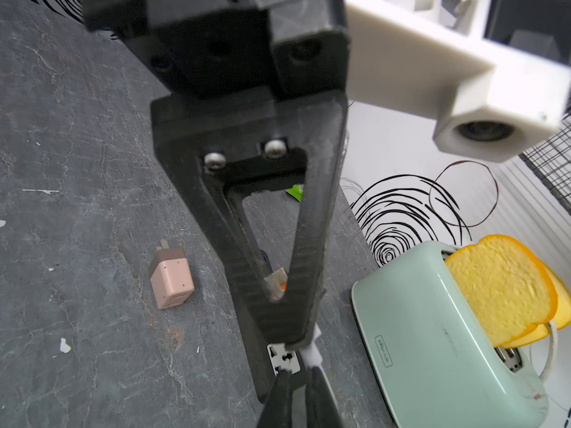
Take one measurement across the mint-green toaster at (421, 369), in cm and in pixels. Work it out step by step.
True span ≈ 15.2 cm
Edges: (382, 393), (484, 332)
Span in the image = √((484 - 382)² + (393 - 332)²) = 119 px
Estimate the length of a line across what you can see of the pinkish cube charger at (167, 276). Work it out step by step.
True span ≈ 4.0 cm
Edges: (151, 281), (190, 271)
Span in the image = √((190 - 151)² + (281 - 271)²) = 40 px
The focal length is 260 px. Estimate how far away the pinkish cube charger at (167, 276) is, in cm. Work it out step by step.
Distance from the camera = focal length × true span / span in the image = 260 × 4.0 / 40 = 26.0 cm
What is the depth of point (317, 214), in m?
0.087
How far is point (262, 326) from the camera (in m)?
0.094
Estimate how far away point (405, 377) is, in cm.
34.1
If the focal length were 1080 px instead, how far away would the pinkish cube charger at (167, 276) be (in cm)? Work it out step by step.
Distance from the camera = focal length × true span / span in the image = 1080 × 4.0 / 40 = 108.0 cm
